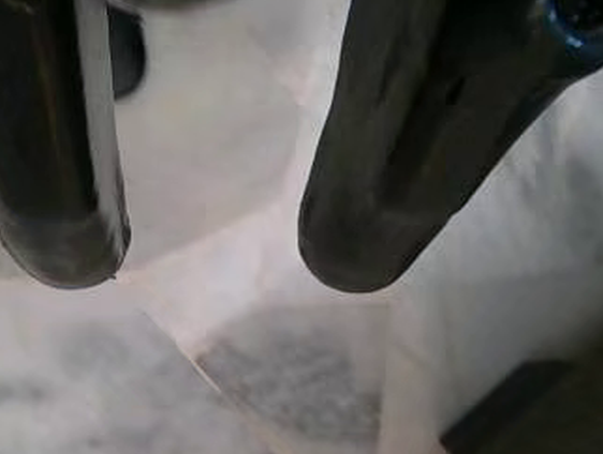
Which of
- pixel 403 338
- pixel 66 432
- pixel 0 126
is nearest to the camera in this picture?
pixel 0 126

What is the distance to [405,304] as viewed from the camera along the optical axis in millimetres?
700

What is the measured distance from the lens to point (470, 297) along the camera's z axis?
726 millimetres

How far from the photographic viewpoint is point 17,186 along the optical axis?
0.070 m

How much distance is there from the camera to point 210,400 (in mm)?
638

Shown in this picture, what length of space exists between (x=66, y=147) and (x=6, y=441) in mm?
590

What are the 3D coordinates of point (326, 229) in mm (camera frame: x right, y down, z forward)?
(3, 1, 93)

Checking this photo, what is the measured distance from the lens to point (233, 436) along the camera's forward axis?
2.120ft

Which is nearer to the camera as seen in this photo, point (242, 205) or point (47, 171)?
point (47, 171)

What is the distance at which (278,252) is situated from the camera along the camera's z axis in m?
0.654

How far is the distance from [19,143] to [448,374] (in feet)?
2.273

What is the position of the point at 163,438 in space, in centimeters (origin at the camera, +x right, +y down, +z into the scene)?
(-12.1, 18.6, 62.5)

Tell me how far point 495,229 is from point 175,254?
0.312 m

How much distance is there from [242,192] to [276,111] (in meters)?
0.074

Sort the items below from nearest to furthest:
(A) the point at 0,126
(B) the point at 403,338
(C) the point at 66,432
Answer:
1. (A) the point at 0,126
2. (C) the point at 66,432
3. (B) the point at 403,338

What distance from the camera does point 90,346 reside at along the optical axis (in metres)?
0.601

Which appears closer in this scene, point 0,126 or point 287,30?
point 0,126

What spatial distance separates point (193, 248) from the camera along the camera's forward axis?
2.062 feet

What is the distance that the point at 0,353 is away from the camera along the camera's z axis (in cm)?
57.6

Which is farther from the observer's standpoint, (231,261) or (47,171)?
(231,261)

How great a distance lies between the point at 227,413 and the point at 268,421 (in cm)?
4.0

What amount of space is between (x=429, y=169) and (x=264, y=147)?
578 millimetres

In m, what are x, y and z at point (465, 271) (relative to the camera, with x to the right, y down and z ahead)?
(0.153, 0.044, 0.722)
